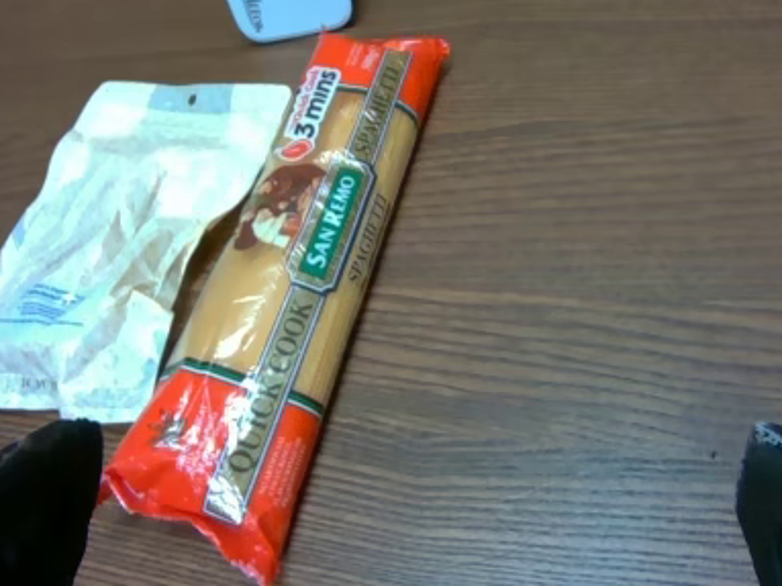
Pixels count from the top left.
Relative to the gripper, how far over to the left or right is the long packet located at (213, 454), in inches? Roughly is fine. left: 3 inches
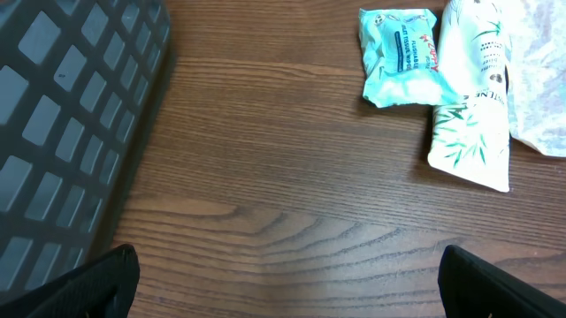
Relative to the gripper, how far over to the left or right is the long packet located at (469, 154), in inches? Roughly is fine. right: 6 inches
